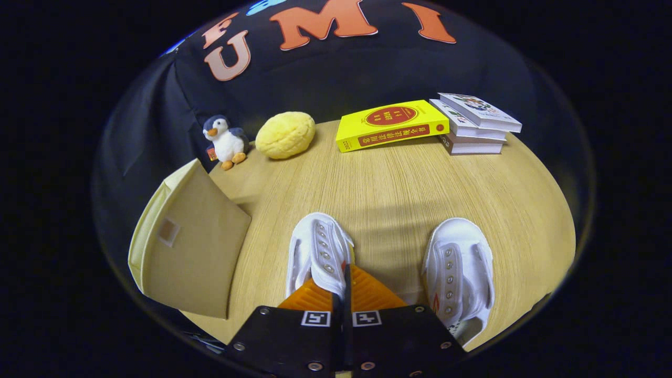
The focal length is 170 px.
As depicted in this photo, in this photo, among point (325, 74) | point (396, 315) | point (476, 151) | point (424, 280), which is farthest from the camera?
point (325, 74)

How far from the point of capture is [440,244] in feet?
0.54

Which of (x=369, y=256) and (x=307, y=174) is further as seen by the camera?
(x=307, y=174)

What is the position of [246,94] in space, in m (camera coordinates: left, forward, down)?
(0.427, 0.550, -0.521)

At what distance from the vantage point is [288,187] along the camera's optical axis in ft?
1.17

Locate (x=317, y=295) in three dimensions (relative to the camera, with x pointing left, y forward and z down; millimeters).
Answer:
(16, 92, 73)

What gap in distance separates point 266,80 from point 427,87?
620 mm

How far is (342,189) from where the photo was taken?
1.029 feet

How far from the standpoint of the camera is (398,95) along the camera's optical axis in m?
0.50

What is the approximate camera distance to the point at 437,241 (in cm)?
17.0

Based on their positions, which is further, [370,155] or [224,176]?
[224,176]

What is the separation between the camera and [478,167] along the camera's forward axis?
0.26 metres

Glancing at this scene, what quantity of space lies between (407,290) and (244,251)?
10.69 inches

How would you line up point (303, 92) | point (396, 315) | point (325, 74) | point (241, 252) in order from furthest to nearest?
point (303, 92) → point (325, 74) → point (241, 252) → point (396, 315)

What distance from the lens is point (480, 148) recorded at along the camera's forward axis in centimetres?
28.1

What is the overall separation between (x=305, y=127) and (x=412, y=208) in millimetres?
329

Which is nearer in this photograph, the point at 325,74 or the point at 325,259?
the point at 325,259

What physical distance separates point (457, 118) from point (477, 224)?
282 millimetres

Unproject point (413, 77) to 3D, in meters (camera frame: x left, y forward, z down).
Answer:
(-0.250, 0.419, -0.472)

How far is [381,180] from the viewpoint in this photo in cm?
30.3

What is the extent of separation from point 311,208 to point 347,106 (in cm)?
50.0

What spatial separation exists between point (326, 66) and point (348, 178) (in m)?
0.50

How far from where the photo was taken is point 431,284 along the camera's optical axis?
137mm
